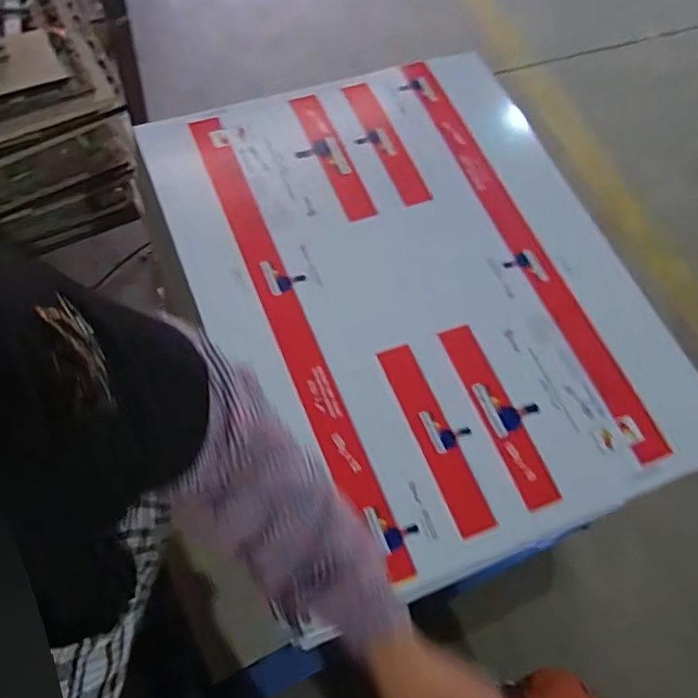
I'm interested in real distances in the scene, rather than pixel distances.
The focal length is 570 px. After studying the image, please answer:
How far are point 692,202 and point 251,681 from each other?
241.9 centimetres

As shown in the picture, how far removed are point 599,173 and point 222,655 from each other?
93.05 inches

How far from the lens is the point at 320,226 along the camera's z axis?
82.0 cm

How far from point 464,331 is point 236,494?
485mm

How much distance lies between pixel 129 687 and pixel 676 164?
265.1 cm

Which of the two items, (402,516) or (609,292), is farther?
(609,292)

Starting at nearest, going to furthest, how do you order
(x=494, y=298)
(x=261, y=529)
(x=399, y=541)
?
(x=261, y=529)
(x=399, y=541)
(x=494, y=298)

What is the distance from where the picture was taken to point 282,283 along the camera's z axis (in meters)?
0.767

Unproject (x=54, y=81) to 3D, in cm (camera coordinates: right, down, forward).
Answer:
(-67.7, -61.5, 125.8)

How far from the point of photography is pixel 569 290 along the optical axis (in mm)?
848

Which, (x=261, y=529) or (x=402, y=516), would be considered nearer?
(x=261, y=529)

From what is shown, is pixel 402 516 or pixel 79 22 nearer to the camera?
pixel 402 516

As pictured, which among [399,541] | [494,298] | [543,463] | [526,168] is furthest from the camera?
[526,168]

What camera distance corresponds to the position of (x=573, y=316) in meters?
0.834

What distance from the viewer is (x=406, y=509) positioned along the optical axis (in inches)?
26.30

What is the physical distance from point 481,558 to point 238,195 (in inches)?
22.47

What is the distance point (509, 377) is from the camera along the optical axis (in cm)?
76.7

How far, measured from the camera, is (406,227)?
2.769 ft

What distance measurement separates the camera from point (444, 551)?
0.652 meters

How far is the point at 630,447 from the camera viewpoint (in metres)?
0.757

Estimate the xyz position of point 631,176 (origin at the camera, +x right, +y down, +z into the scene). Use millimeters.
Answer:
(1153, -711, 2552)

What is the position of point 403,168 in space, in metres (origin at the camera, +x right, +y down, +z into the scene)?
(0.079, -0.272, 0.890)

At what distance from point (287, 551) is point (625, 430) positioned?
0.549m
